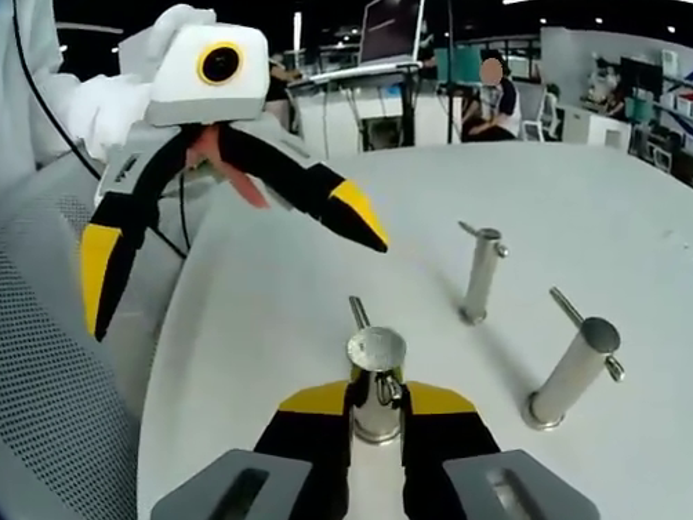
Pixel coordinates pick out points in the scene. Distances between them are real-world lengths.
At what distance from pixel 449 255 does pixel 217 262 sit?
21.2 cm

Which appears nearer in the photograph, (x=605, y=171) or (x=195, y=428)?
(x=195, y=428)

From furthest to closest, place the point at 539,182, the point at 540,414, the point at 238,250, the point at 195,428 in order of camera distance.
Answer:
the point at 539,182
the point at 238,250
the point at 195,428
the point at 540,414

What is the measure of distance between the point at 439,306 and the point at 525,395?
84 mm

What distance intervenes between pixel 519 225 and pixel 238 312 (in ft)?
0.910

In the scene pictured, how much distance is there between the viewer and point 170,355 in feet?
0.563

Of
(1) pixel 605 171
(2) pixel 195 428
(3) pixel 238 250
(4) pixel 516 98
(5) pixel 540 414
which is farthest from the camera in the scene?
(4) pixel 516 98

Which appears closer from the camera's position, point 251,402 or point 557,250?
point 251,402

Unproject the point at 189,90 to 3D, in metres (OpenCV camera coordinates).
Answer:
(-0.091, -0.096, 0.129)

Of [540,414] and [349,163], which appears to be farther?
[349,163]

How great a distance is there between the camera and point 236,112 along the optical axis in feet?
0.527

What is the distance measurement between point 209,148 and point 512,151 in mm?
577

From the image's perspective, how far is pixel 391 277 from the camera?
0.221m

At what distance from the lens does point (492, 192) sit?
340mm

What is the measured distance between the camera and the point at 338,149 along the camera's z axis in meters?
1.942

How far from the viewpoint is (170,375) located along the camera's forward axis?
15.7 centimetres

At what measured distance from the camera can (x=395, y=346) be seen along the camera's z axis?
95 millimetres

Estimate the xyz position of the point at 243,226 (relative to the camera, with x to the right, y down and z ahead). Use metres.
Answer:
(-0.118, -0.037, 0.322)

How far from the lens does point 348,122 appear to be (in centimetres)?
184.4

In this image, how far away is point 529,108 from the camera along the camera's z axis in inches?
76.11

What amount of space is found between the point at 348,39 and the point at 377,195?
199.76 inches

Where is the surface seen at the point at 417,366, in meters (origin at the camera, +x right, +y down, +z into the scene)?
(0.039, 0.059, 0.153)

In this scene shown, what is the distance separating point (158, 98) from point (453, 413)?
20.2 centimetres
